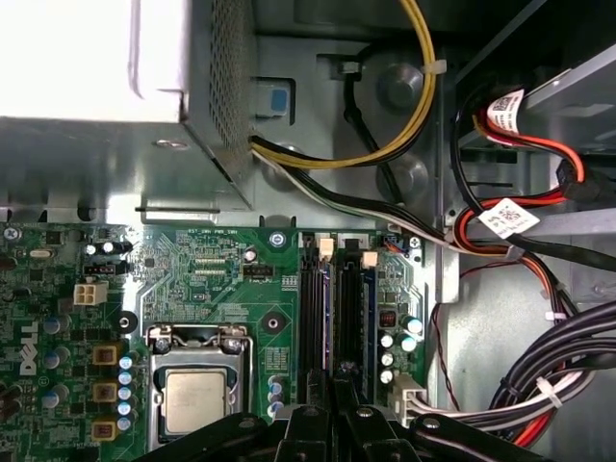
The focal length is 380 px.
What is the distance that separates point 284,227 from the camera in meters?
0.199

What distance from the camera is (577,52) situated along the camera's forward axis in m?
0.125

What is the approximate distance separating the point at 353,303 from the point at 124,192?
11.5cm

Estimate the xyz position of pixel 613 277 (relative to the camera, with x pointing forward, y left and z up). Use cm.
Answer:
(15.7, -12.8, -1.7)

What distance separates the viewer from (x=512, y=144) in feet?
0.494

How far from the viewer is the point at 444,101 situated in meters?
0.214

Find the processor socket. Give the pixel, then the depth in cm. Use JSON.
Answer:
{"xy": [198, 399], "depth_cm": 18.8}

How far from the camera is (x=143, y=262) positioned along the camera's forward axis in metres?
0.194

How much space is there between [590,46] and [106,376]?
0.241 meters

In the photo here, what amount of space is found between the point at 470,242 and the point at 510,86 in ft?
0.238

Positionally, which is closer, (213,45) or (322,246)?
(213,45)

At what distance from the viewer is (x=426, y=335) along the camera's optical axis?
208mm

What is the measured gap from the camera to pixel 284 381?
0.646ft

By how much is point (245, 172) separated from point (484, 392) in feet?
0.607

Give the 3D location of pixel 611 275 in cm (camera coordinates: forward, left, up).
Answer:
(15.7, -12.7, -1.7)

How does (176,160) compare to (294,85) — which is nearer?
(176,160)

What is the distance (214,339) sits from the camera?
0.632ft

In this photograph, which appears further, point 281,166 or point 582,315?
point 281,166
